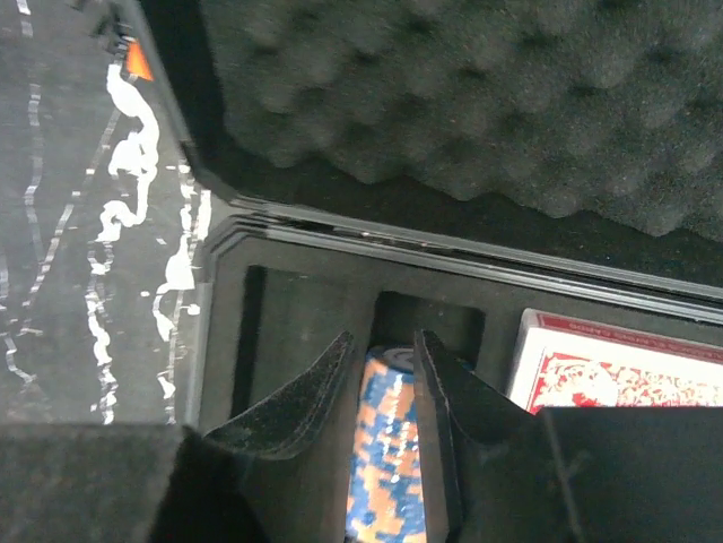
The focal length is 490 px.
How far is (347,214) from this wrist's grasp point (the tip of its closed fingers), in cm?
4.7

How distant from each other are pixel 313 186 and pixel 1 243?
19.7 cm

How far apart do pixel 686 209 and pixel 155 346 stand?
24.6 centimetres

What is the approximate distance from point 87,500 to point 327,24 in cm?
13.6

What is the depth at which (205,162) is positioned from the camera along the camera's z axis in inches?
6.59

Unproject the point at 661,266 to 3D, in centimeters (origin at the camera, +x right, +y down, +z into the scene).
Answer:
(9.9, -0.2, 15.4)

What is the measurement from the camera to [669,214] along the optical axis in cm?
15.1

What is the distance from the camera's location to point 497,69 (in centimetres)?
13.6

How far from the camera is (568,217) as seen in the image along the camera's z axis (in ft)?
0.54

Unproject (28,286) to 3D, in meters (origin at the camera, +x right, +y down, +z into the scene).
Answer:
(-0.177, 0.008, 0.270)

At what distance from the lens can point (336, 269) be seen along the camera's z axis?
0.594ft

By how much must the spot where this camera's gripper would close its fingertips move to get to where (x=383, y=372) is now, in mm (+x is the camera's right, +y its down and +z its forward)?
(0, 14, 20)

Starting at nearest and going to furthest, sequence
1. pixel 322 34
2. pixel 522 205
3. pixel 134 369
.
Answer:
1. pixel 322 34
2. pixel 522 205
3. pixel 134 369

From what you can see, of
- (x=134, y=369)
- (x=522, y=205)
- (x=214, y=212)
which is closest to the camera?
(x=522, y=205)

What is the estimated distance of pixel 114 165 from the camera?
0.818 ft

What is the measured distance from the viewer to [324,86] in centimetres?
15.4

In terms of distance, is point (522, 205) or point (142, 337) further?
point (142, 337)

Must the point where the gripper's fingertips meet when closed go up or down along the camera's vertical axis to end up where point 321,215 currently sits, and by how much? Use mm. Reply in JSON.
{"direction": "up", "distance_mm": 40}

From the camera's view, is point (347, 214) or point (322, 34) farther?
point (347, 214)

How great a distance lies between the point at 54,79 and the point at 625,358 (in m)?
0.28

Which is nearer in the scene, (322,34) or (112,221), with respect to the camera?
(322,34)

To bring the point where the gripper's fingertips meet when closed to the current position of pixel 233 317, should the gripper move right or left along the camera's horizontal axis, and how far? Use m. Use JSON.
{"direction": "left", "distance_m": 0.057}

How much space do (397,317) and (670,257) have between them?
0.10 m

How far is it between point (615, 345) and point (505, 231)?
0.05 metres

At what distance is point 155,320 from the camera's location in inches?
10.17

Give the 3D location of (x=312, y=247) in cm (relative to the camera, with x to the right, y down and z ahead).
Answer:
(-1.8, -0.9, 18.2)

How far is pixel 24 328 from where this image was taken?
27.5 cm
